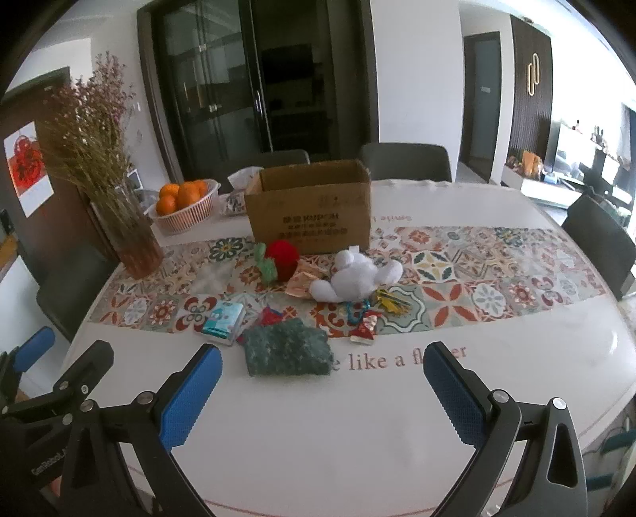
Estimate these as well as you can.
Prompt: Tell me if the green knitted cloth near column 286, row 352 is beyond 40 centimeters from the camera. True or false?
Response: false

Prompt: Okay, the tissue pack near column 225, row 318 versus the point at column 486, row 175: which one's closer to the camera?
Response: Going with the tissue pack near column 225, row 318.

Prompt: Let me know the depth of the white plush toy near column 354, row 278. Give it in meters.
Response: 0.378 meters.

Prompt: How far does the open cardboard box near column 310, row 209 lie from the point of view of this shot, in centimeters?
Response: Roughly 43.1 centimeters from the viewpoint.

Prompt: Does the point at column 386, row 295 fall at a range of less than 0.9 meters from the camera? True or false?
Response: true

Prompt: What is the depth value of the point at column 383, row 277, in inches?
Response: Approximately 14.6 inches.

